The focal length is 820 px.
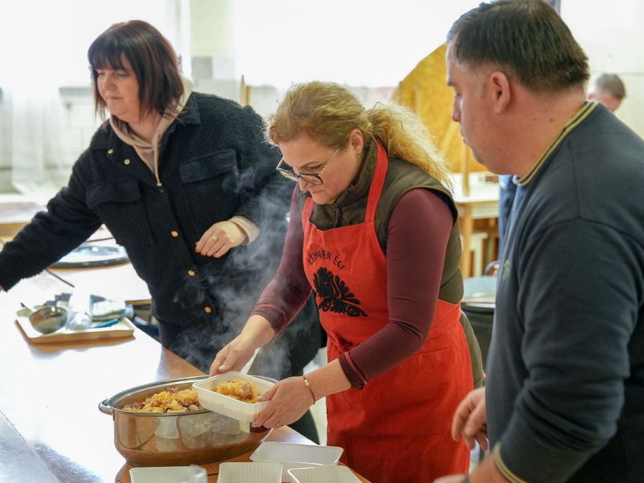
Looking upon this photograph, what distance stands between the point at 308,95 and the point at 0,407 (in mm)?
1041

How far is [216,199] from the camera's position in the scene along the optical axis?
2.45 meters

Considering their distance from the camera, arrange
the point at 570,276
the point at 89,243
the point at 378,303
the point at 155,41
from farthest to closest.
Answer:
the point at 89,243, the point at 155,41, the point at 378,303, the point at 570,276

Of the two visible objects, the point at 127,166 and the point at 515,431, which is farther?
the point at 127,166

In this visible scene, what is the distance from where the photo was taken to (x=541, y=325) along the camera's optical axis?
1.08 m

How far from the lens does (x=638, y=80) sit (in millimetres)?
5651

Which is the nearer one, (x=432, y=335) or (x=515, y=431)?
(x=515, y=431)

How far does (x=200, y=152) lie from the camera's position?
2.45m

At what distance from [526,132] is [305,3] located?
4365 mm

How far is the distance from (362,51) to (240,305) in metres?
3.32

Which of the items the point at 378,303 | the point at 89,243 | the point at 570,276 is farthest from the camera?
the point at 89,243

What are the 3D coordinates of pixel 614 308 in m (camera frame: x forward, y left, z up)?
(1.04, -0.37, -0.09)

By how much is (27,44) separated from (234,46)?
123 centimetres

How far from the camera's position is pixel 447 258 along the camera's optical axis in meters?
1.84

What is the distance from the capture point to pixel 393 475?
1.87 metres

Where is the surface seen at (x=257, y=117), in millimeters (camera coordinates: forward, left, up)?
(2613, 202, 392)

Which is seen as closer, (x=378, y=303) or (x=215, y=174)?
(x=378, y=303)

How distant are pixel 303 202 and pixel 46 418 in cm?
78

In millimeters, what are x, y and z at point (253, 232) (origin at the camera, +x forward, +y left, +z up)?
(2407, 199, 27)

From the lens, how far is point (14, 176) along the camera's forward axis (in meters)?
5.14

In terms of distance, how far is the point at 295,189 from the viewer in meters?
2.13

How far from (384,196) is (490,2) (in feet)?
2.12

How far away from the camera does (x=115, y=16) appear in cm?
509
